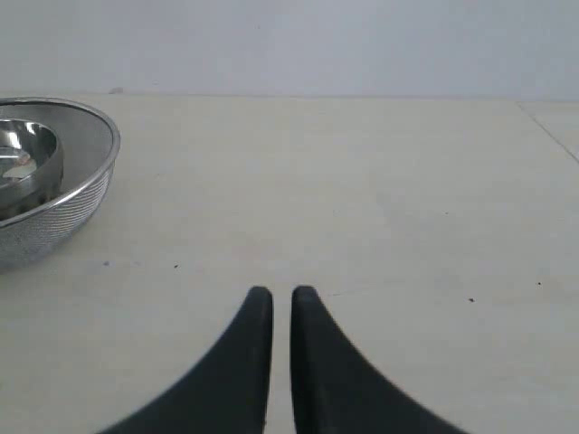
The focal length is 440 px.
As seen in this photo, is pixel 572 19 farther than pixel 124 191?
Yes

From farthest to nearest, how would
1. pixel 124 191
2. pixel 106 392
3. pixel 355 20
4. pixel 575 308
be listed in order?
pixel 355 20
pixel 124 191
pixel 575 308
pixel 106 392

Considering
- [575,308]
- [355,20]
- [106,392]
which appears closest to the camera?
[106,392]

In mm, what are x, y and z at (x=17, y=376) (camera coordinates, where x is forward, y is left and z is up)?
(294, 177, -116)

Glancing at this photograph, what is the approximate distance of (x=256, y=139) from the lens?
22.60 inches

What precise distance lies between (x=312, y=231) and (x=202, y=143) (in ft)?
0.715

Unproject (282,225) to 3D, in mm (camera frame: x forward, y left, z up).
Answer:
(429, 5, -26)

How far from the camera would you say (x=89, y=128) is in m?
0.437

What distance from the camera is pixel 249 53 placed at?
0.642 meters

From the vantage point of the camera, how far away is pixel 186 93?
68.1cm

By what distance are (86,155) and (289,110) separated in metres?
0.308

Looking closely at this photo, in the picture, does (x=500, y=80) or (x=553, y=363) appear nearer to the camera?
(x=553, y=363)

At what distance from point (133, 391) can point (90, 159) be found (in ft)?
0.744

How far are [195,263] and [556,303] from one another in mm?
295

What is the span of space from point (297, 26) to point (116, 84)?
11.03 inches

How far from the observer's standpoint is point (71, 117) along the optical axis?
0.451 metres

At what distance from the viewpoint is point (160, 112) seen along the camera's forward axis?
632mm

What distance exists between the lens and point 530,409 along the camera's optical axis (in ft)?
0.929

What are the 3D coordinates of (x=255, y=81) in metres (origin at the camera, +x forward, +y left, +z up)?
(0.672, 0.049, 0.176)

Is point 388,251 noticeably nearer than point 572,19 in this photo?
Yes

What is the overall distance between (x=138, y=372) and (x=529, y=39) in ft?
2.158

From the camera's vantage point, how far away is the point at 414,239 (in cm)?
41.8

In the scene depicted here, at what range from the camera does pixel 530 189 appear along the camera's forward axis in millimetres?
494
